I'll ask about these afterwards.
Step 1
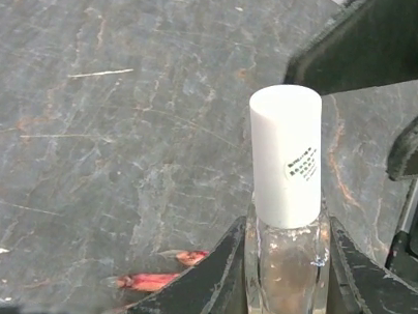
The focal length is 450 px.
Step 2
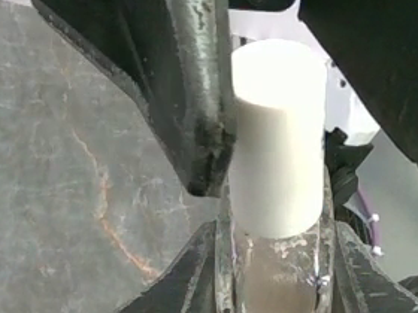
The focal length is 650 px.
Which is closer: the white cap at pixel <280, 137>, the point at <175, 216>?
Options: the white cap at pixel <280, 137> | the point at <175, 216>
the white cap at pixel <280, 137>
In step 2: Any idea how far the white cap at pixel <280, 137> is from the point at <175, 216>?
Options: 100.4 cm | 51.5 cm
51.5 cm
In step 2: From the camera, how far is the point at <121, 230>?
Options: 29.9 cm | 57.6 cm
57.6 cm
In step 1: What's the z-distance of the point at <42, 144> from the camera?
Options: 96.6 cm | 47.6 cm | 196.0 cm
47.6 cm
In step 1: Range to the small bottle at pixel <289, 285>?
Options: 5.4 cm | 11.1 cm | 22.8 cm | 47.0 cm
11.1 cm
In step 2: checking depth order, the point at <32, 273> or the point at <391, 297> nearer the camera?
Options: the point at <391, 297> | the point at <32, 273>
the point at <391, 297>
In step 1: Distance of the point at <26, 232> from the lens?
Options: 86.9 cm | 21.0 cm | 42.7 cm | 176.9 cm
42.7 cm
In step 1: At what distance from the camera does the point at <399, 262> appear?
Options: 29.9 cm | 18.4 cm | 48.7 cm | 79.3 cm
48.7 cm
